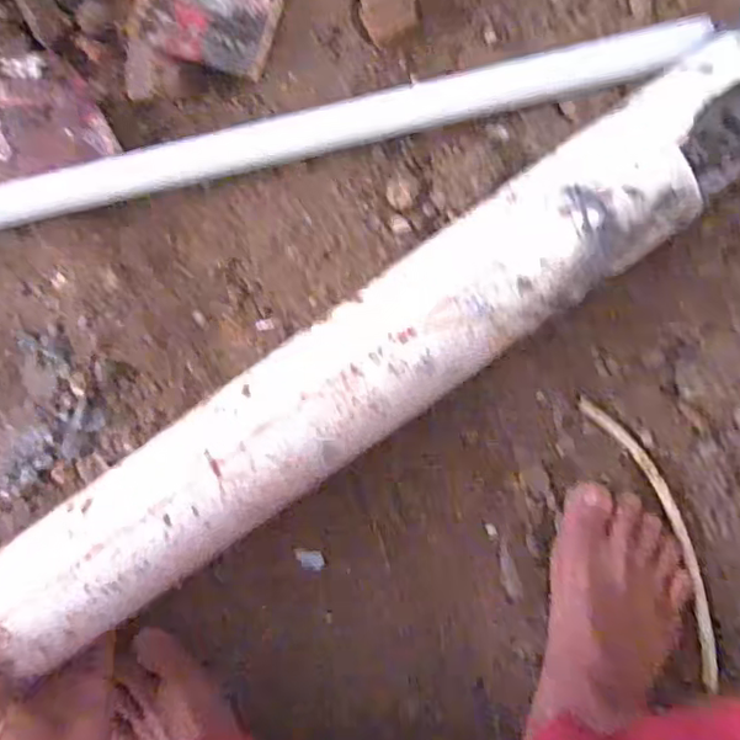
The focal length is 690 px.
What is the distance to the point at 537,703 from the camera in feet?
1.86

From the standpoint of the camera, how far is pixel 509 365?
0.56m

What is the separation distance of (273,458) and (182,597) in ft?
0.60

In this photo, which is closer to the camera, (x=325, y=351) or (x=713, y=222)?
(x=325, y=351)

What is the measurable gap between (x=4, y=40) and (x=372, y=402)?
1.354 ft

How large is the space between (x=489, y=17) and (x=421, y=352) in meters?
0.29

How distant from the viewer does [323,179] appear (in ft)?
1.81

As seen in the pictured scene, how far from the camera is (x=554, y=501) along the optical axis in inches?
22.43

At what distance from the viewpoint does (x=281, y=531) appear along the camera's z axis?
589 mm

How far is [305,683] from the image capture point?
1.929 feet

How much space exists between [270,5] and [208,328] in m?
0.27

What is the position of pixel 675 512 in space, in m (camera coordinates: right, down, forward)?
(0.223, 0.099, 0.573)

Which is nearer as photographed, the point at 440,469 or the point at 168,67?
the point at 168,67

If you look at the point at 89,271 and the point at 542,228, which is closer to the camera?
the point at 542,228

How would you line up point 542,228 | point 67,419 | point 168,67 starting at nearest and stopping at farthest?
point 542,228 < point 168,67 < point 67,419

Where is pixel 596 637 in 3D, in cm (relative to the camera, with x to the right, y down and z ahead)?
(15.2, 17.7, 54.4)

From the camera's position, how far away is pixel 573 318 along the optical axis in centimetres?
54.9

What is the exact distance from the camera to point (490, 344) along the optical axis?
466 mm

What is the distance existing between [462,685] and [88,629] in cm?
28.0

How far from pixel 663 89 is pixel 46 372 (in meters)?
0.51

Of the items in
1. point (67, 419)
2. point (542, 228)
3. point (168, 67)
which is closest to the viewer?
point (542, 228)

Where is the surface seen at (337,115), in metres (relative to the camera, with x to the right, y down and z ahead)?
(-0.027, -0.211, 0.544)

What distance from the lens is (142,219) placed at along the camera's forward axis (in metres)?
0.54
